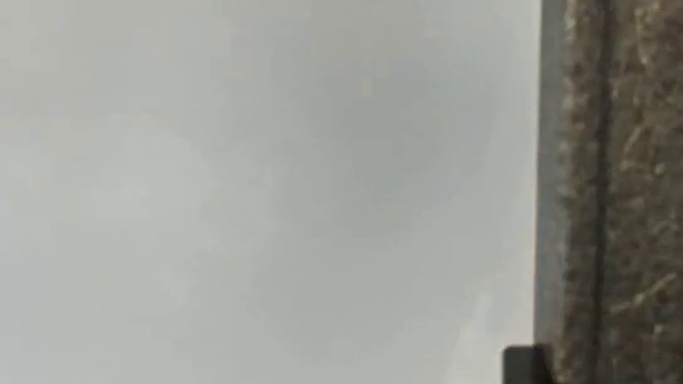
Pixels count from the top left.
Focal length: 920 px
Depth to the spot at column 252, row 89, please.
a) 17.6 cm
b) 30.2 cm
b
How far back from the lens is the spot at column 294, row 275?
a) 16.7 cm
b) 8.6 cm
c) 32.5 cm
c
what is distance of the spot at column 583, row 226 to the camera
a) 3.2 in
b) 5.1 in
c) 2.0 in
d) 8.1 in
b
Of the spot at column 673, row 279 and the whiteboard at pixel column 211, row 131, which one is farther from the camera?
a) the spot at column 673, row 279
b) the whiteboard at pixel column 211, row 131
b
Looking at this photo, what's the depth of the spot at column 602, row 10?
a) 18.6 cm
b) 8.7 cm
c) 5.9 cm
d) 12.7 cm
d
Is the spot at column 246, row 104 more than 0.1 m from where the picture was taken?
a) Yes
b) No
a
